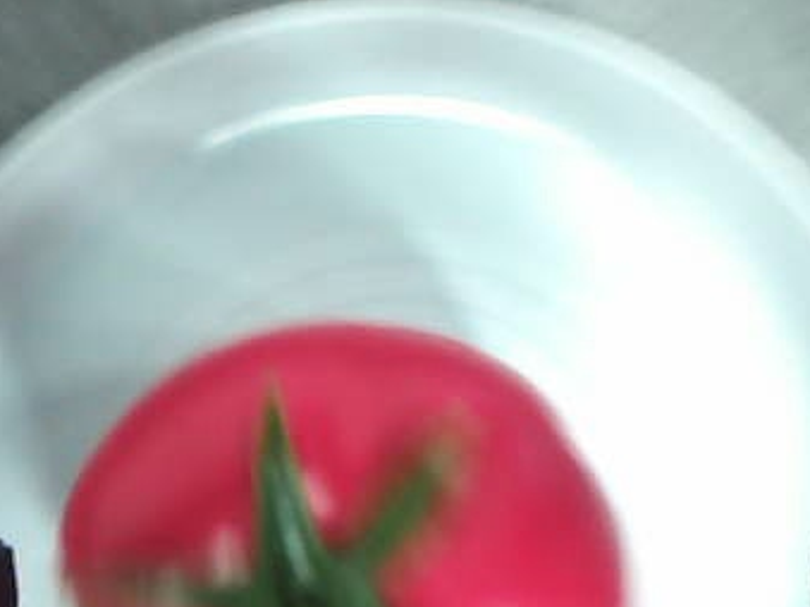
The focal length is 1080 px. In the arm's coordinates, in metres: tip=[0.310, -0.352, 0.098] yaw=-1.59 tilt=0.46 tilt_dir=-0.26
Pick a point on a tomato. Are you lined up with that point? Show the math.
Tomato: at (357, 586)
Going straight down, the gripper lands at: (415, 545)
Gap right in the image: about -0.007 m
Gap up in the image: about -0.005 m
Image right, in the arm's axes = (cos(yaw), sin(yaw)) = (cos(-1.59), sin(-1.59)) = (-0.019, -1.000)
Image up, in the arm's axes = (-sin(yaw), cos(yaw)) = (1.000, -0.019)
Move = gap right * image right + gap up * image up = -0.007 * (-0.019, -1.000) + (-0.005) * (1.000, -0.019) = (-0.005, 0.007) m
Target = tip + move = (0.310, -0.352) + (-0.005, 0.007) = (0.305, -0.345) m
Length of the move = sqrt((-0.005)^2 + 0.007^2) = 0.009 m
Lined up (within 0.02 m)? 0.009 < 0.02, so yes
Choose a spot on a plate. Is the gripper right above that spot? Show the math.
Plate: at (715, 252)
Going straight down, the gripper lands at: (415, 545)
Gap right in the image: about 0.061 m
Gap up in the image: about 0.045 m
Image right, in the arm's axes = (cos(yaw), sin(yaw)) = (cos(-1.59), sin(-1.59)) = (-0.019, -1.000)
Image up, in the arm's axes = (-sin(yaw), cos(yaw)) = (1.000, -0.019)
Move = gap right * image right + gap up * image up = 0.061 * (-0.019, -1.000) + 0.045 * (1.000, -0.019) = (0.044, -0.062) m
Target = tip + move = (0.310, -0.352) + (0.044, -0.062) = (0.354, -0.414) m
Length of the move = sqrt(0.044^2 + (-0.062)^2) = 0.076 m
Lined up (within 0.02 m)? 0.076 >= 0.02, so no
